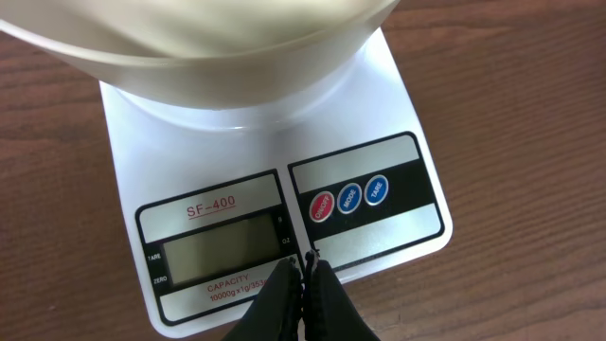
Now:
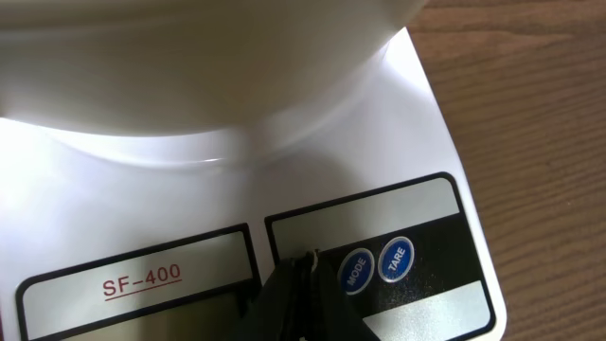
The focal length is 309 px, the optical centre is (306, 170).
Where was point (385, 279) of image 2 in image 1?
[369, 203]
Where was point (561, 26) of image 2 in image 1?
[505, 20]
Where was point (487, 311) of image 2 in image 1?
[438, 222]
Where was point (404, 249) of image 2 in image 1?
[382, 183]
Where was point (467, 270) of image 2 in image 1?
[424, 196]
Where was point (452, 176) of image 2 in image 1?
[414, 134]
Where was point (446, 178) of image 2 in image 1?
[410, 135]
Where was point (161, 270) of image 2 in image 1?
[222, 200]
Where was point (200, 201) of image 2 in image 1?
[244, 155]
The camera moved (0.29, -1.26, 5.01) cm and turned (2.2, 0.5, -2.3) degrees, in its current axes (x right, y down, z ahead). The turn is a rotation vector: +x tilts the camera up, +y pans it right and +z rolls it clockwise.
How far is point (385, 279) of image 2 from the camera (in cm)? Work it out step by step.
In image 1: (369, 203)
Lens distortion: small
Without the rotation = (369, 203) rotated by (-2.2, -0.5, 2.3) degrees = (365, 217)
Disparity in y = 217 − 279 = -62 px
Pixels from centre = 217 − 170 = 47 px
Depth = (focal length × move down − pixels from centre × move ahead) / disparity = (309 × (-1.26) − 47 × 5.01) / (-62) = (-389.34 − 235.47) / (-62) = -624.81 / (-62) = 10.1 cm
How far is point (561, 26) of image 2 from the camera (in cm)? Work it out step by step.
In image 1: (505, 20)
Lens distortion: small
Without the rotation = (505, 20) rotated by (-2.2, -0.5, 2.3) degrees = (503, 43)
Disparity in x = 503 − 561 = -58 px
Pixels from centre = 503 − 306 = 197 px
Depth = (focal length × move right − pixels from centre × move ahead) / disparity = (309 × 0.29 − 197 × 5.01) / (-58) = (89.61 − 986.97) / (-58) = -897.36 / (-58) = 15.5 cm
